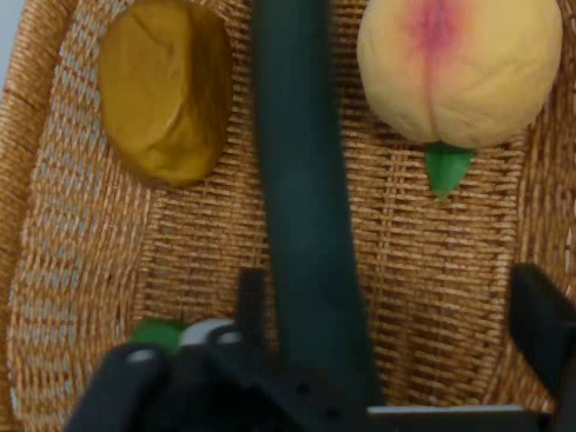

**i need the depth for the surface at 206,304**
33.4 cm

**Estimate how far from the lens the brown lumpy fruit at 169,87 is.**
31.1 cm

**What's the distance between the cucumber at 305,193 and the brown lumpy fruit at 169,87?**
9.1 cm

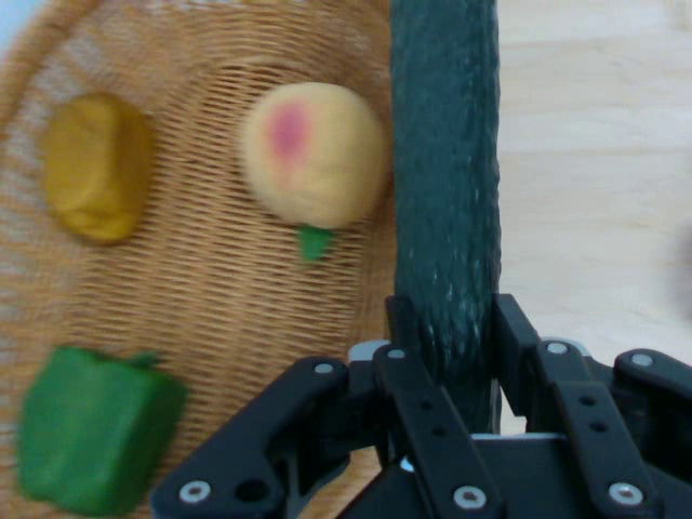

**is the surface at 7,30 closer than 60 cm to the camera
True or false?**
True

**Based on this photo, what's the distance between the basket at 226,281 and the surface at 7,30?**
25.2 cm

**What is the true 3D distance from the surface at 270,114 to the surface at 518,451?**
24.9 cm

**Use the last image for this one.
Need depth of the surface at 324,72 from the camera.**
40.2 cm

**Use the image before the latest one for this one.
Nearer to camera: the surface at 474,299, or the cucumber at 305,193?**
The cucumber at 305,193

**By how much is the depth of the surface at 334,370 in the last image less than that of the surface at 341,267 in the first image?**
10.6 cm

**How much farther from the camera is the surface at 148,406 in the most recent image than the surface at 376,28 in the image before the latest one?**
6.2 cm

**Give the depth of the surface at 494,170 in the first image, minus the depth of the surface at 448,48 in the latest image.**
11.8 cm

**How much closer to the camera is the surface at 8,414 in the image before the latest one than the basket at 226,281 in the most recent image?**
7.7 cm

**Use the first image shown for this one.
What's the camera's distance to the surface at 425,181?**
31.8 cm

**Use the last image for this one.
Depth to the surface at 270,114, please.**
32.9 cm

